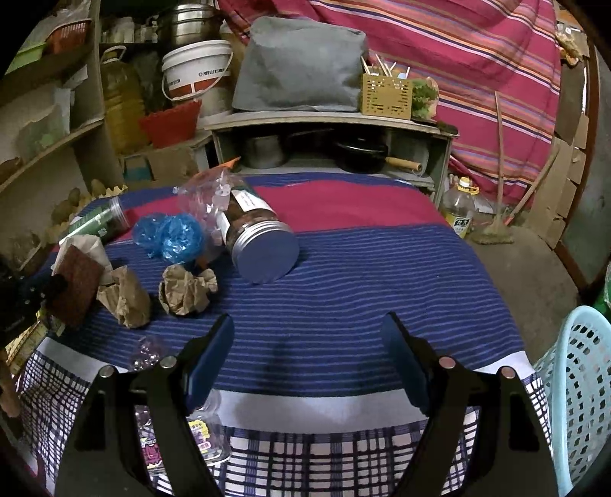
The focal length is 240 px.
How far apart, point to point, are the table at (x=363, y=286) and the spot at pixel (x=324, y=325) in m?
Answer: Approx. 0.048 m.
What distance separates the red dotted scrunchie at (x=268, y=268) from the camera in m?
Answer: No red dotted scrunchie in this image.
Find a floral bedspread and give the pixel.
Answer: Not in view.
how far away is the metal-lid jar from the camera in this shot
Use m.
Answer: Approx. 0.181 m.
